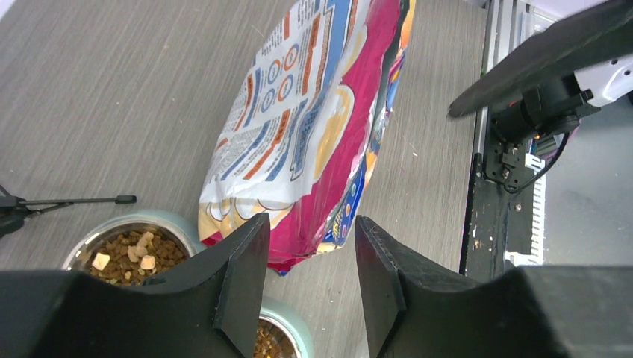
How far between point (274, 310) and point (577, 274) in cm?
36.0

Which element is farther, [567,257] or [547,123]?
[567,257]

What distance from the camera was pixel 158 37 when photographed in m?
0.47

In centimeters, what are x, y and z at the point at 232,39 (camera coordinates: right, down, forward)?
(-12.9, -21.5, 49.3)

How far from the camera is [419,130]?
1.697ft

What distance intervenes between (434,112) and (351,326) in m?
0.35

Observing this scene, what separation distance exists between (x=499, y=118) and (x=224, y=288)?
1.844 ft

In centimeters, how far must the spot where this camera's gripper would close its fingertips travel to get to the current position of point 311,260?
29.1

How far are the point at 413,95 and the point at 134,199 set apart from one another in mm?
442

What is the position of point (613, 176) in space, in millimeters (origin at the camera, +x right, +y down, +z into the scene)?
(535, -6, 574)

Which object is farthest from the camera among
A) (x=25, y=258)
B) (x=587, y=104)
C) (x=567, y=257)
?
(x=567, y=257)

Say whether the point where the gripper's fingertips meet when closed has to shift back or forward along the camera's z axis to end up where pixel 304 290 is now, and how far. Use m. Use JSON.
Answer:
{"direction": "forward", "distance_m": 0.263}

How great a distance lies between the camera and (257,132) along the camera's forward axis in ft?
0.95

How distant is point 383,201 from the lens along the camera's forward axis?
469 mm

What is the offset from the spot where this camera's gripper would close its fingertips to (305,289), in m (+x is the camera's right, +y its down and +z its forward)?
(-0.011, 0.123, 0.264)

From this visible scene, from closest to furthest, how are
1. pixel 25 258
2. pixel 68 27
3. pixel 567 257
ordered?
pixel 25 258 → pixel 68 27 → pixel 567 257

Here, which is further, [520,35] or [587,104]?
[520,35]

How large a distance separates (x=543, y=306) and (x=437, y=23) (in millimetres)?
668

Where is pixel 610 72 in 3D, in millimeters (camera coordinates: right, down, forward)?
(341, -124, 371)

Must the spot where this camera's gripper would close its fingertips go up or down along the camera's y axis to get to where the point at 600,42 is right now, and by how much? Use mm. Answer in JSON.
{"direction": "up", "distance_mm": 72}

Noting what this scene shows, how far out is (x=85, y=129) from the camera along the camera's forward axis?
41.2 cm

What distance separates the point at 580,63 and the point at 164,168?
1.385 ft

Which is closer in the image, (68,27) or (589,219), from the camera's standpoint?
(68,27)

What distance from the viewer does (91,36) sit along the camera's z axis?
448 mm

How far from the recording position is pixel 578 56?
0.422 feet

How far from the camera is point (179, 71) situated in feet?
1.51

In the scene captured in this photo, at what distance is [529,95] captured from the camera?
0.45 metres
